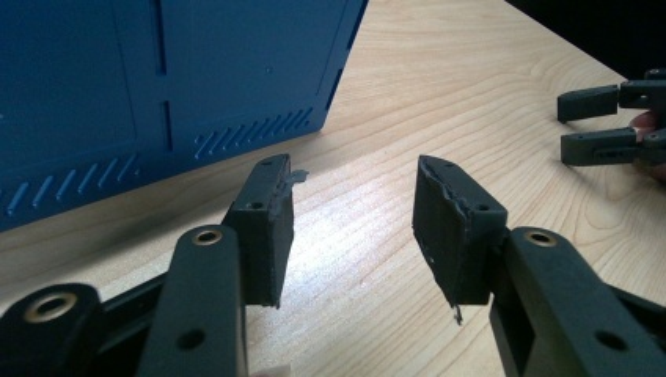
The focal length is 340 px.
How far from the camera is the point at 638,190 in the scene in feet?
0.849

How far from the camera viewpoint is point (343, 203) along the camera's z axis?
166 millimetres

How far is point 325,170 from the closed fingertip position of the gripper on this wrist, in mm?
69

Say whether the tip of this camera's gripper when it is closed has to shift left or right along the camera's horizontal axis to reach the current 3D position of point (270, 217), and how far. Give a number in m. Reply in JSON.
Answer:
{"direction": "left", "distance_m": 0.019}

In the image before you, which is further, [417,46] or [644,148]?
[417,46]

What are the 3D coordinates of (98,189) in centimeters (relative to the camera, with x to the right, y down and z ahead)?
(-8.9, 0.0, 12.8)

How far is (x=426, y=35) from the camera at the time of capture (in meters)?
0.328

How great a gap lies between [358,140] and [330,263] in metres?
0.083

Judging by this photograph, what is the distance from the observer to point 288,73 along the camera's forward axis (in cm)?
14.5

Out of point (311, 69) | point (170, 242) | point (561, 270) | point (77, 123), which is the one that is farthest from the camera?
point (311, 69)

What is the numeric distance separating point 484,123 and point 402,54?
90 millimetres

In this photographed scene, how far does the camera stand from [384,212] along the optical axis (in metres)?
0.169

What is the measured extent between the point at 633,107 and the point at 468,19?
0.203 meters

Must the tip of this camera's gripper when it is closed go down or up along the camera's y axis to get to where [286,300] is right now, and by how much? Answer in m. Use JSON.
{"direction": "down", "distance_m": 0.047}

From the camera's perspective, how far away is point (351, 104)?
0.721 ft

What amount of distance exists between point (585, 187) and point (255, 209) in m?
0.254

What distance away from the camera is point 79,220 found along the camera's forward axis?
0.410ft

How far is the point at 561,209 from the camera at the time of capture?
0.215 metres

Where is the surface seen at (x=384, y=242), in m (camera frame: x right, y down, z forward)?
(0.024, 0.025, 0.158)

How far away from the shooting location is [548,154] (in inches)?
9.98

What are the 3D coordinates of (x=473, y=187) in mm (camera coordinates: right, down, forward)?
(36, 0, 86)

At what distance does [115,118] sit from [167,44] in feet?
0.100

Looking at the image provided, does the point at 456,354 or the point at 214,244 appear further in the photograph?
the point at 456,354

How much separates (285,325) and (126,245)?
6.5 centimetres

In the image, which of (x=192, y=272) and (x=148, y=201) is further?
(x=148, y=201)

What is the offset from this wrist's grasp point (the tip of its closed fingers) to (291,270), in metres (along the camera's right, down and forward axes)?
(-0.021, 0.038, 0.029)

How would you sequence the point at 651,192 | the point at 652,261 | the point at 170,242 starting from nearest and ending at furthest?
the point at 170,242 → the point at 652,261 → the point at 651,192
